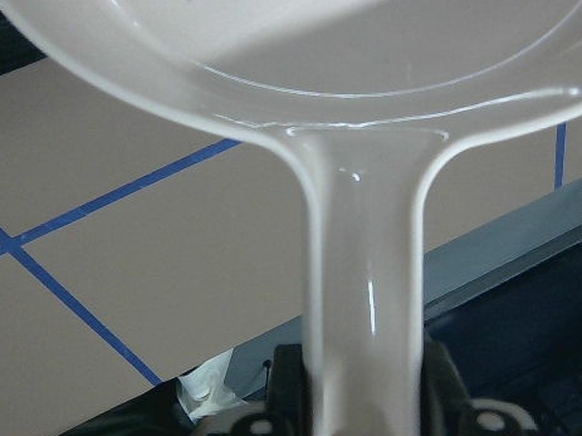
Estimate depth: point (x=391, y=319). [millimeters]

143 mm

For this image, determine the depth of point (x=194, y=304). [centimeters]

55.3 cm

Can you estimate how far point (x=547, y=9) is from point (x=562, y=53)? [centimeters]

2.0 cm

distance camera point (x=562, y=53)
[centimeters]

18.7 cm

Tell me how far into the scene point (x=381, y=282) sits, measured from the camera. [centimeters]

14.4 cm

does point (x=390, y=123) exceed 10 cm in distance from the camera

yep

